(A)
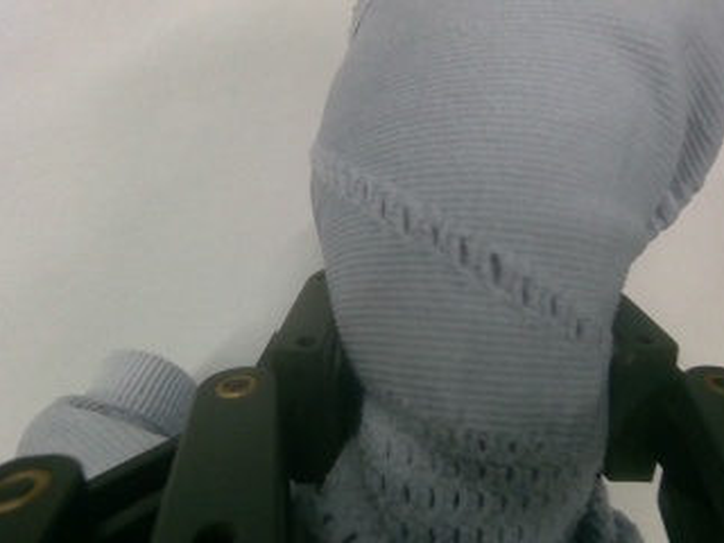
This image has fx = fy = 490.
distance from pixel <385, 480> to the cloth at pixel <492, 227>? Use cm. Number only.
4.1

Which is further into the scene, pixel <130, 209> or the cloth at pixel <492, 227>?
pixel <130, 209>

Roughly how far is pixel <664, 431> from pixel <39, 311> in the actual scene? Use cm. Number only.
16.8

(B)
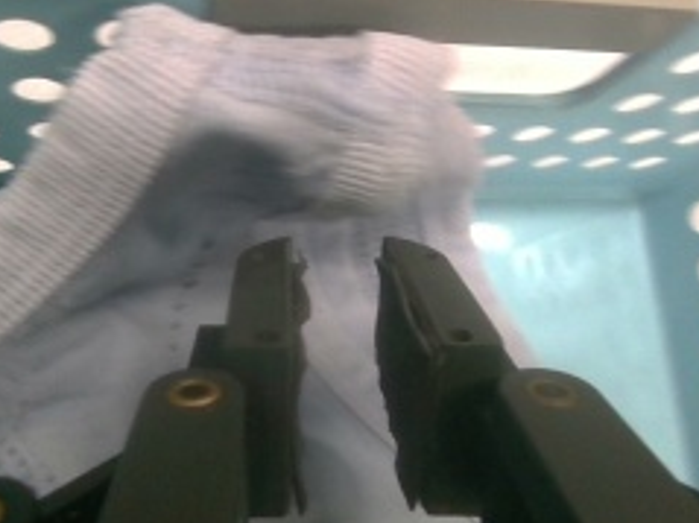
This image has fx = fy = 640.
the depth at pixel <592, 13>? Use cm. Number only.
10.4

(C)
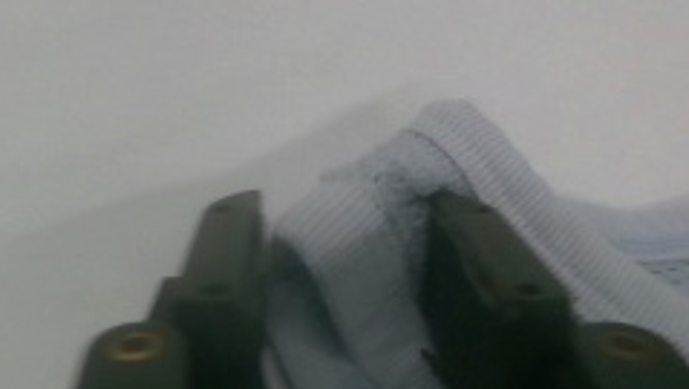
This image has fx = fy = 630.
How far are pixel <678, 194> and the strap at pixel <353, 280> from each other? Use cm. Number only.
8.7

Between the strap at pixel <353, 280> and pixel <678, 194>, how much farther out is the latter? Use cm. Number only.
4.8

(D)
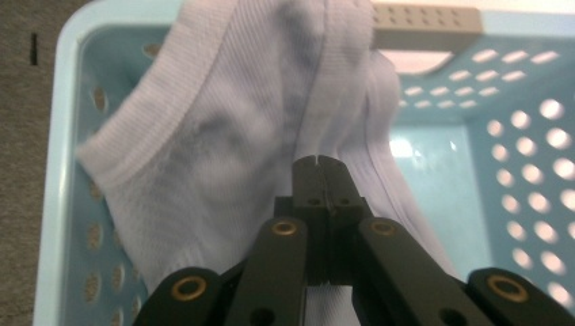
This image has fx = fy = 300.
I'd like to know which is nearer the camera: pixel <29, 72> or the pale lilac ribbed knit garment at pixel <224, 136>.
pale lilac ribbed knit garment at pixel <224, 136>

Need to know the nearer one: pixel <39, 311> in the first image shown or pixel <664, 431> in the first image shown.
pixel <664, 431> in the first image shown

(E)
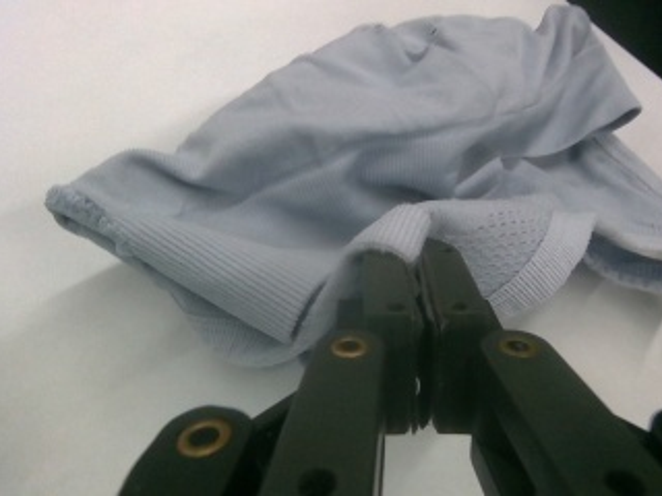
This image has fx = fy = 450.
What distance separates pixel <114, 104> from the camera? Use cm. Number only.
22.6

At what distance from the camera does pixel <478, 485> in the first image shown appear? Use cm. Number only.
7.0

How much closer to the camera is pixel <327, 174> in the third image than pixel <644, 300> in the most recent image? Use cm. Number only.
13.8

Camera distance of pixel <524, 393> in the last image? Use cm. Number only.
5.9

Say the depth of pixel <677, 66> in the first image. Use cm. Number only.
6.7

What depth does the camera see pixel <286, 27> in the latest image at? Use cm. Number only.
29.8

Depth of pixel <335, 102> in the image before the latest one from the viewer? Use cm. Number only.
9.9

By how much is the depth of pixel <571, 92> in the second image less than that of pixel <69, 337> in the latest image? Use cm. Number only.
3.1

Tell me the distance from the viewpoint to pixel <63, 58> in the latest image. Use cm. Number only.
23.2

